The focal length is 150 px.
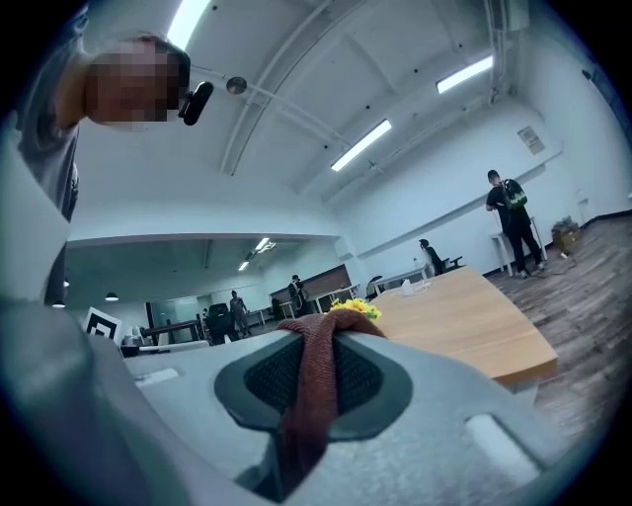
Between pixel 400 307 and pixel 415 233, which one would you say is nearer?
pixel 400 307

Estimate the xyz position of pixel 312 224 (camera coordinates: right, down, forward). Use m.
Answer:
(-0.130, -0.645, 3.327)

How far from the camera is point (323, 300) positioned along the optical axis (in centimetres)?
487.5

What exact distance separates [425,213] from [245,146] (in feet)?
11.580

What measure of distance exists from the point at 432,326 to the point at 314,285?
4806mm

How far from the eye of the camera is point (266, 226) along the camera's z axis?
2.509 m

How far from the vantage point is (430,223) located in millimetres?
2651

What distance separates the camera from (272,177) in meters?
2.916

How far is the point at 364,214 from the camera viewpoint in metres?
3.583

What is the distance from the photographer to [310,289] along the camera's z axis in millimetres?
5252

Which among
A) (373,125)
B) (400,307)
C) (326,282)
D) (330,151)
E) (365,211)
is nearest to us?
(400,307)

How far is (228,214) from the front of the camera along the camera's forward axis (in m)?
2.108

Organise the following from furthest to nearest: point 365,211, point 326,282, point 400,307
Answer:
1. point 326,282
2. point 365,211
3. point 400,307

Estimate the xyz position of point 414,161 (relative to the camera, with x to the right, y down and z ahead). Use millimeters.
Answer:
(2062, -1976, 2592)

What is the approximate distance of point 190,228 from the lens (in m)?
1.654

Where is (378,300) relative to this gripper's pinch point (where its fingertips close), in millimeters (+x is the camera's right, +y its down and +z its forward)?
(498, 334, 1032)

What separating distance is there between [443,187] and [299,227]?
3.070 metres

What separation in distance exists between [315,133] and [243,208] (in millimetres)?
1799

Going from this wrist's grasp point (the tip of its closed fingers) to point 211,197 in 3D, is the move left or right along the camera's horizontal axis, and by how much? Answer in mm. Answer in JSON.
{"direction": "left", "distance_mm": 1682}

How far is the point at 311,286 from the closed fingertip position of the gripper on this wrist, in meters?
5.217

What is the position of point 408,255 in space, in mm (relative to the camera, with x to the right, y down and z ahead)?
(2009, 46, 3045)

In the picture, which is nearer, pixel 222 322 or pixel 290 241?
pixel 222 322

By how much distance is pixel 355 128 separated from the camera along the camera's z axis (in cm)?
223.7

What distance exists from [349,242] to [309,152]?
235.7 cm

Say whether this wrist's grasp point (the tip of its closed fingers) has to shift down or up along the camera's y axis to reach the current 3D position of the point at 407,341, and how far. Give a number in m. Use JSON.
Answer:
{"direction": "down", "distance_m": 0.233}

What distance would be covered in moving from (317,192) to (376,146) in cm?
176.0

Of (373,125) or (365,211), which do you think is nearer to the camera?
(373,125)
